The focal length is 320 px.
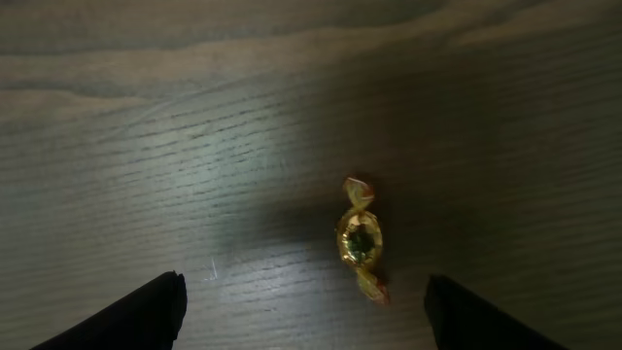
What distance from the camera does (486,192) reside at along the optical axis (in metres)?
0.150

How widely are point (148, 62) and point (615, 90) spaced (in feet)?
0.696

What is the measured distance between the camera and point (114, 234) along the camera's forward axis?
0.497 feet

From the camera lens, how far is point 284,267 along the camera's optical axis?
154 millimetres

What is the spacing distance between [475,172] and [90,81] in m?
0.182

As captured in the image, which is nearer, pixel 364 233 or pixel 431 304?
pixel 431 304

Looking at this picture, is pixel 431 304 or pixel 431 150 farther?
pixel 431 150

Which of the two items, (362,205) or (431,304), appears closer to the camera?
(431,304)

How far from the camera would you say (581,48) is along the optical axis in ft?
0.466

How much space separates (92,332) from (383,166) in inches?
4.77

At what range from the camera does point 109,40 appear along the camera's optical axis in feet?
0.461

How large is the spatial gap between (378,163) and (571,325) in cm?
12.8

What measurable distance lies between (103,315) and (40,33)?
14.0 cm

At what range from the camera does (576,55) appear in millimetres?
142

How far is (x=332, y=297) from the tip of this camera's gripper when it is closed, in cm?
6.4

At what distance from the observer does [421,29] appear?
14.1 cm

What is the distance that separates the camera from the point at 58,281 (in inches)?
6.08

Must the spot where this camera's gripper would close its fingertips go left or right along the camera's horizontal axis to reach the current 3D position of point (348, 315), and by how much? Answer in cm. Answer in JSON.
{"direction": "right", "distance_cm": 1.9}

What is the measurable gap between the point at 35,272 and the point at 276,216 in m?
0.121

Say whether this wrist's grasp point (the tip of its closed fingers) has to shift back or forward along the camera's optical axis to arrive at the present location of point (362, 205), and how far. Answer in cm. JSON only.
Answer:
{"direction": "forward", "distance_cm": 3.8}

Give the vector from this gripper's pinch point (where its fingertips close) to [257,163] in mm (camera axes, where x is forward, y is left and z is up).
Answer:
(48, 24, 37)

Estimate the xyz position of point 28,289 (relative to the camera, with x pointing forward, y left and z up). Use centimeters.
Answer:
(15.5, 13.7, -5.4)

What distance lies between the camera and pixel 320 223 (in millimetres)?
151

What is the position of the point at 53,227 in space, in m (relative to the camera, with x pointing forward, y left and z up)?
(0.151, 0.122, -0.024)

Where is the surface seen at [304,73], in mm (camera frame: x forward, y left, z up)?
(143, 2, 47)
